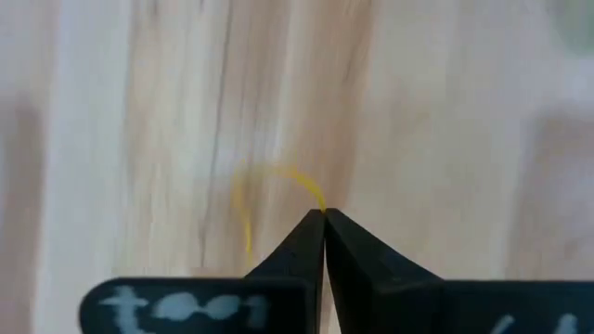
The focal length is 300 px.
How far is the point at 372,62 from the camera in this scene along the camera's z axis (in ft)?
0.491

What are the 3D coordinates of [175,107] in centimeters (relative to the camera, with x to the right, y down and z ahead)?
(-6.5, -3.3, 15.7)

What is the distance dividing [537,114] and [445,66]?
0.169ft

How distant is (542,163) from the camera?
0.490 feet

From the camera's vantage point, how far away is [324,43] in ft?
0.492

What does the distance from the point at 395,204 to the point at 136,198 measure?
0.139m

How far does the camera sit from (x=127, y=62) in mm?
157

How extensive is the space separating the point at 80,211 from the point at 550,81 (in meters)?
0.255

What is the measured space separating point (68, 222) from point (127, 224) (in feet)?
0.115

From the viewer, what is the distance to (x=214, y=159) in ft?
0.521

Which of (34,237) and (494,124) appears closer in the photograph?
(494,124)

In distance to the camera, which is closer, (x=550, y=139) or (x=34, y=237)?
(x=550, y=139)

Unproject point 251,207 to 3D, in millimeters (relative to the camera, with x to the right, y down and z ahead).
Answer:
(-25, 20, 160)

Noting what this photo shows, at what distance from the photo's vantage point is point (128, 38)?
0.156m

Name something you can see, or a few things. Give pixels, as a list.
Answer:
- yellow-orange band (310, 184)

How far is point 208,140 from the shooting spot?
0.519ft

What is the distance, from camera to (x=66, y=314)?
0.567 ft
